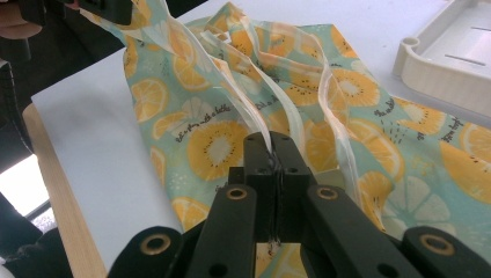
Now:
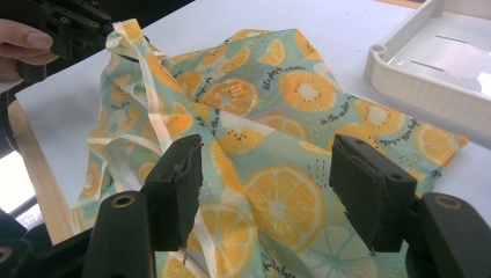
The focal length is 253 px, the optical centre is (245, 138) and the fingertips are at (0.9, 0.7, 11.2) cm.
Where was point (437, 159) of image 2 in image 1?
[488, 162]
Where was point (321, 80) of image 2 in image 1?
[361, 77]
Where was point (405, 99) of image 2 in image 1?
[443, 96]
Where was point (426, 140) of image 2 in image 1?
[473, 142]
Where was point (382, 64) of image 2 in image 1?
[417, 58]
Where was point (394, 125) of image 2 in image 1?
[433, 125]
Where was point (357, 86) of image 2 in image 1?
[386, 83]
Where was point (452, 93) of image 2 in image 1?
out of view
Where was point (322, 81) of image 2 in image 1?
[362, 78]
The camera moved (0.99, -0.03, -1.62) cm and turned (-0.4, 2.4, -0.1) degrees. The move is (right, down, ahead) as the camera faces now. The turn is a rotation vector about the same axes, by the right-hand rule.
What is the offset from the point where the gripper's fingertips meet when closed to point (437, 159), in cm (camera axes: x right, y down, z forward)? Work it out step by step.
Same point in image 1: (488, 162)
Lens distortion: small
Corrected for the turn = (488, 162) rotated by (0.4, -2.4, 0.1) degrees = (468, 160)
Parallax in x = 468 - 437 = 31 px
Pixels from centre = 468 - 245 = 223 px
Depth = (focal length * move right - pixels from centre * move ahead) / parallax = (253 * 0.99 - 223 * (-1.62)) / 31 = (250.47 - (-361.26)) / 31 = 611.73 / 31 = 19.7 cm
Right of the camera ~ 15.2 cm
Down from the camera ~ 1.6 cm
From the fingertips = (right, down, depth) - fingertips = (15.2, 1.6, 19.7) - (0.9, 0.7, 11.2) = (14.3, 0.9, 8.5) cm
Is that point where the fingertips would close? no
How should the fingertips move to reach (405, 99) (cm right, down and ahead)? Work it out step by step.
Same point in image 1: (443, 96)
Lens distortion: small
Corrected for the turn = (443, 96) rotated by (0.4, -2.4, 0.1) degrees = (427, 96)
Parallax in x = 427 - 405 = 22 px
Pixels from centre = 427 - 245 = 182 px
Depth = (focal length * move right - pixels from centre * move ahead) / parallax = (253 * 0.99 - 182 * (-1.62)) / 22 = (250.47 - (-294.84)) / 22 = 545.31 / 22 = 24.8 cm
Right of the camera ~ 15.9 cm
Down from the camera ~ -3.9 cm
From the fingertips = (right, down, depth) - fingertips = (15.9, -3.9, 24.8) - (0.9, 0.7, 11.2) = (15.0, -4.6, 13.6) cm
Is that point where the fingertips would close? no
